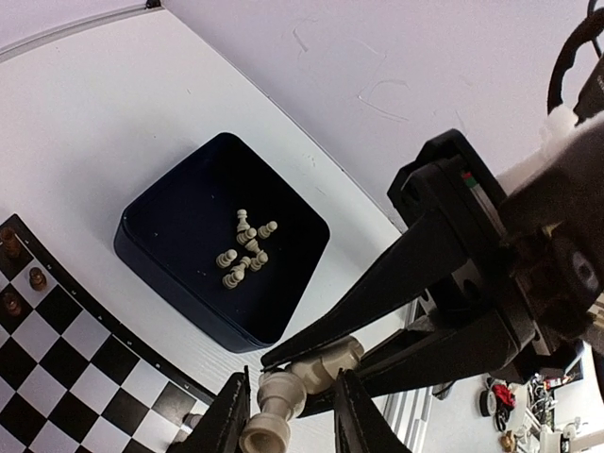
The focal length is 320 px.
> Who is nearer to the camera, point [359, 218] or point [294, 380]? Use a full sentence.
Between point [359, 218] and point [294, 380], the one more in the foreground is point [294, 380].
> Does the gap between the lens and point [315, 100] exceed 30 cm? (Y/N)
Y
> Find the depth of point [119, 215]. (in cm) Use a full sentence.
Point [119, 215] sits 29.8 cm from the camera.
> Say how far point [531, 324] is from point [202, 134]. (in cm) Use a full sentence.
distance from point [531, 324] to point [202, 134] is roughly 41.9 cm
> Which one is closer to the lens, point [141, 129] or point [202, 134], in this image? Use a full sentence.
Of the two, point [141, 129] and point [202, 134], the one nearest the camera is point [141, 129].
